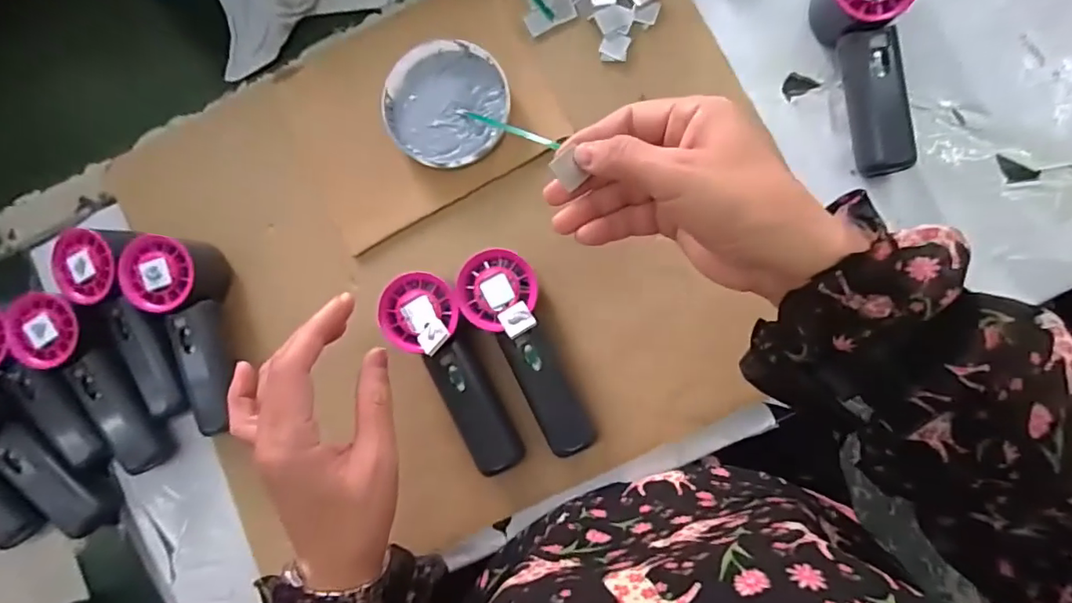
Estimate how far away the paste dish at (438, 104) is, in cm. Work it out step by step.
Edge pixels: (445, 39), (445, 169)
Physical size ≈ 10.5 cm
Size in pixels = 169 − 39 = 130 px
Focal length ≈ 550 px
Depth = focal length × physical size ÷ size in pixels = 550 × 10.5 ÷ 130 = 44.4 cm
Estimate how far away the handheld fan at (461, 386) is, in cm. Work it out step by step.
Edge pixels: (399, 275), (493, 475)
Physical size ≈ 16.2 cm
Size in pixels = √((493 − 399)² + (475 − 275)²) = 221 px
Depth = focal length × physical size ÷ size in pixels = 550 × 16.2 ÷ 221 = 40.3 cm
